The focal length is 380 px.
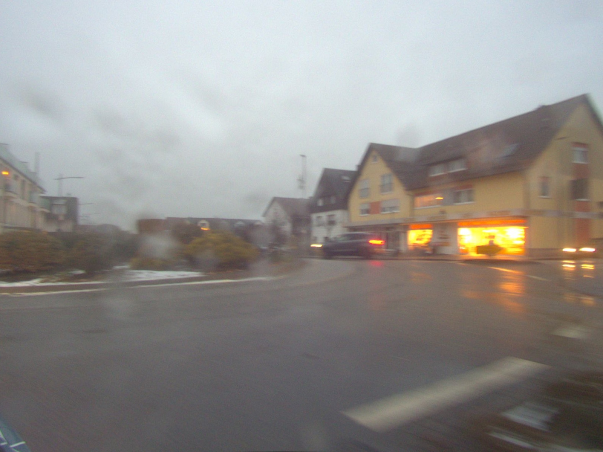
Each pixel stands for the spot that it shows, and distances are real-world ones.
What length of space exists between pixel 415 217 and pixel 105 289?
32.0 meters

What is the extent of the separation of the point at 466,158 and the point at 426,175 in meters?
5.10

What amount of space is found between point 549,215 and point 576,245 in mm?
4314

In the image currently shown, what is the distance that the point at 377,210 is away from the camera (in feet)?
140

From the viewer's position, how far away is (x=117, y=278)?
33.5 ft

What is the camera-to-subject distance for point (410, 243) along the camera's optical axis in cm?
3774

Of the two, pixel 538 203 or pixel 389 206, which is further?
pixel 389 206

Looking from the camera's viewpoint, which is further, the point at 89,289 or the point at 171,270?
the point at 171,270

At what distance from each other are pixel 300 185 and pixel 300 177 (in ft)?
2.22

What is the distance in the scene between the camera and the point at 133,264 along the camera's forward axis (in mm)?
14449

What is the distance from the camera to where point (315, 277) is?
11658 mm

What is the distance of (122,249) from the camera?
46.5 ft

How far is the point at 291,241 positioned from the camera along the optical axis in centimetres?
1425

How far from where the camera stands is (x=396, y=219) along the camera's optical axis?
40.0 metres

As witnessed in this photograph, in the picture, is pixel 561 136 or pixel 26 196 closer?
pixel 561 136

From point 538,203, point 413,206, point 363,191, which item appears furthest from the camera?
point 363,191

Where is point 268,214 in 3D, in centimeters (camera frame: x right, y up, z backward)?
(-640, 208, -7156)

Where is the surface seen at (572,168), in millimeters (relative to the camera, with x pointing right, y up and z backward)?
(20330, 4159, -29162)

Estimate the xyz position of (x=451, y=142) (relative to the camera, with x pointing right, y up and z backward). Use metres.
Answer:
(15.57, 8.40, -39.81)

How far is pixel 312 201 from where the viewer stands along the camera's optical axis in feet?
193

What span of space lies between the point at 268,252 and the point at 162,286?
4.94m

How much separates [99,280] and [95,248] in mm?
966

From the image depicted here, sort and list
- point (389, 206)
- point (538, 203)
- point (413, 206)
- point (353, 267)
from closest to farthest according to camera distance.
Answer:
1. point (353, 267)
2. point (538, 203)
3. point (413, 206)
4. point (389, 206)
